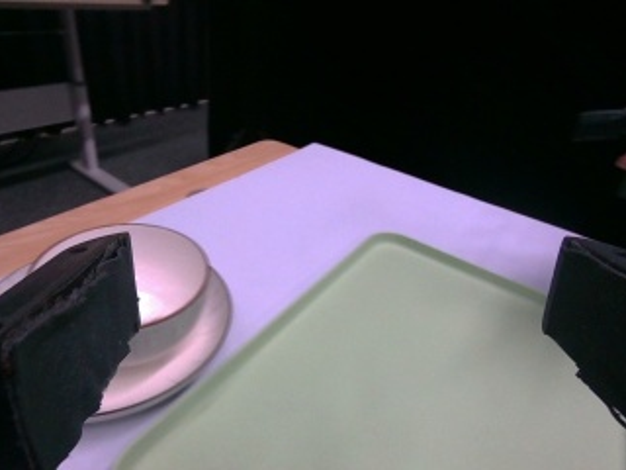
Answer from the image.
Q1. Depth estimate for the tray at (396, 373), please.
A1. 33.1 centimetres

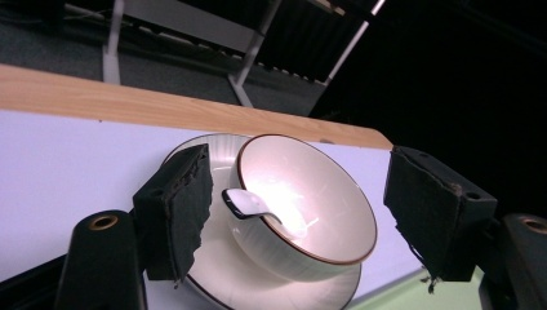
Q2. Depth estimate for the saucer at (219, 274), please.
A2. 18.8 centimetres

